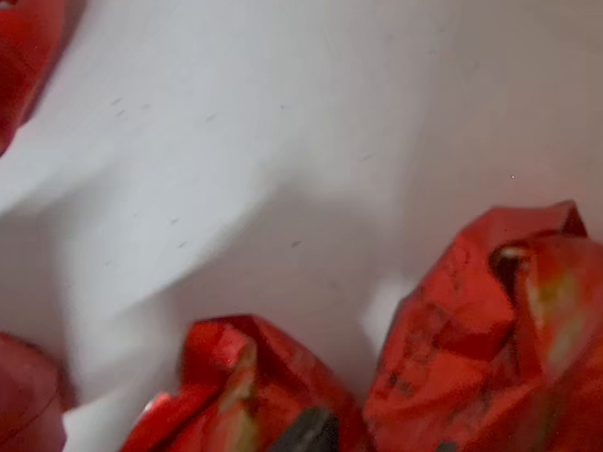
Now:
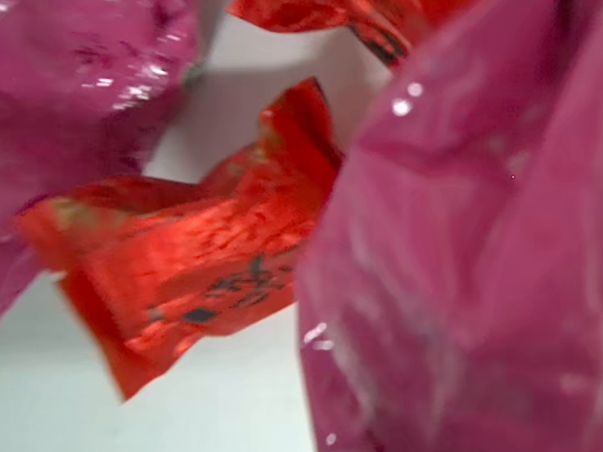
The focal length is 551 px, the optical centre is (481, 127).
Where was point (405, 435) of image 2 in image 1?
moved
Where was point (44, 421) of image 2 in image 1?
out of view
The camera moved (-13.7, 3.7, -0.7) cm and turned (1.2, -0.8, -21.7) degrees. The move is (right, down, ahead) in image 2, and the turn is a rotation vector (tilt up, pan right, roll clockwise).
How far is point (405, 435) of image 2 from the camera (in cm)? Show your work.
Match in image 1: it moved, so can't triangulate
Depth ≈ 6.2 cm
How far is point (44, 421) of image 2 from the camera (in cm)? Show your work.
Match in image 1: out of view, so can't triangulate
Depth ≈ 20.6 cm
